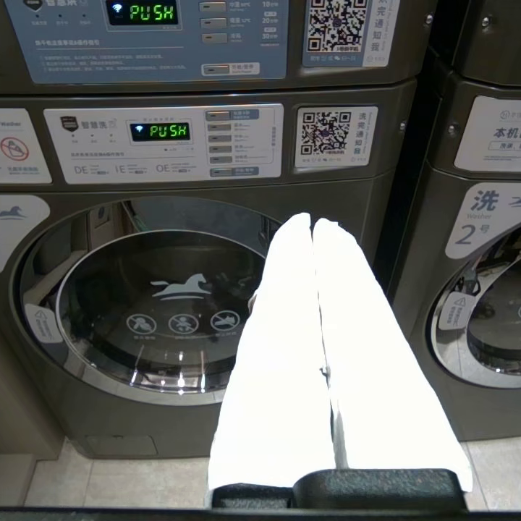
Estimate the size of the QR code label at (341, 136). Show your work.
Real size ≈ 9.9 cm
Edges: (297, 136), (373, 136)
Size in the image = 373 − 297 = 76 px
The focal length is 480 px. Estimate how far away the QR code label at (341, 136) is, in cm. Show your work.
Depth = focal length × real size ÷ size in the image = 480 × 9.9 ÷ 76 = 62.5 cm
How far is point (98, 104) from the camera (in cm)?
54.3
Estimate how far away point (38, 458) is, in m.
1.21
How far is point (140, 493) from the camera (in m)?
1.18
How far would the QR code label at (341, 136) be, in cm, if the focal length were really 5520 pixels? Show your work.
Depth = focal length × real size ÷ size in the image = 5520 × 9.9 ÷ 76 = 719.1 cm
